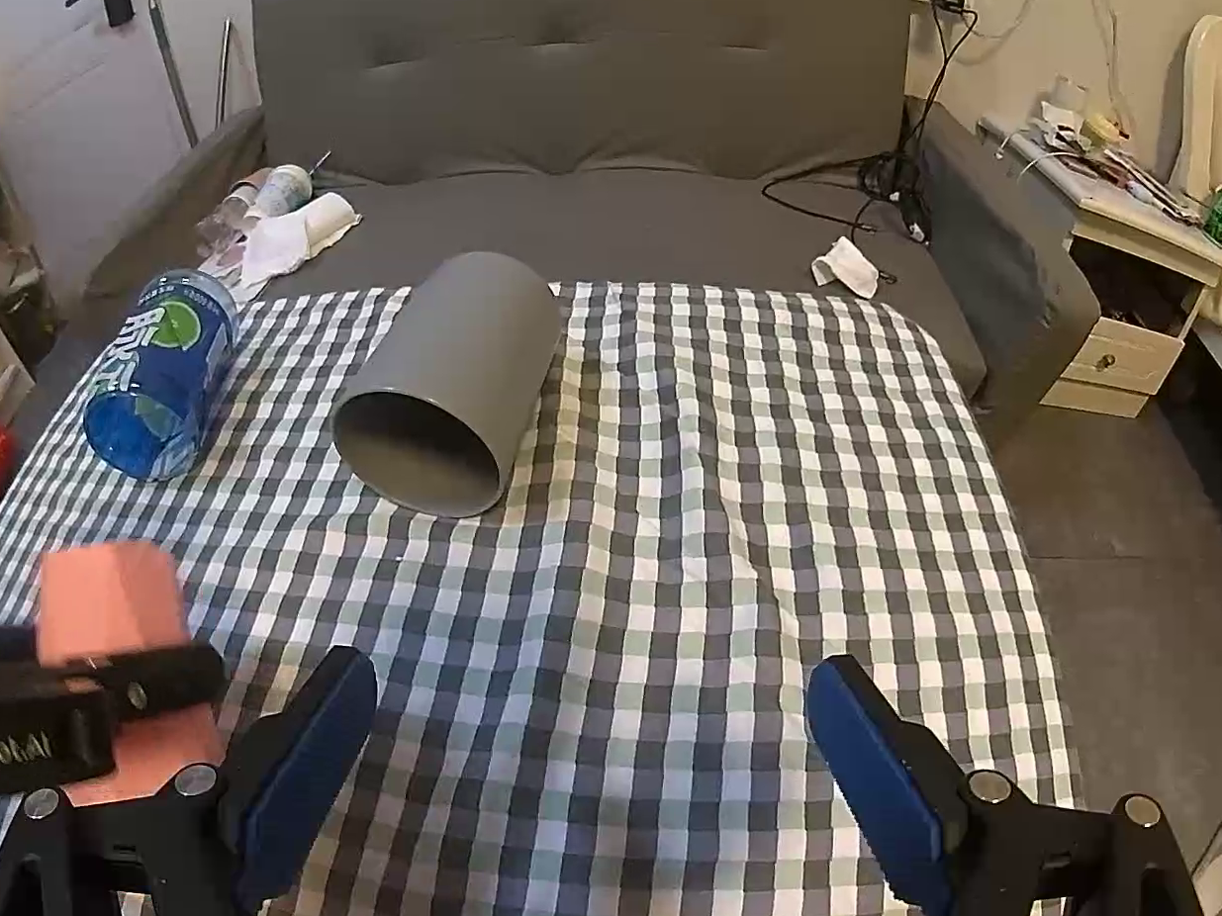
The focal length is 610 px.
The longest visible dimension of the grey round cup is 11.4 centimetres.
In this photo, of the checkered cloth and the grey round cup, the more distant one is the grey round cup.
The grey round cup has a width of 6.5 centimetres.
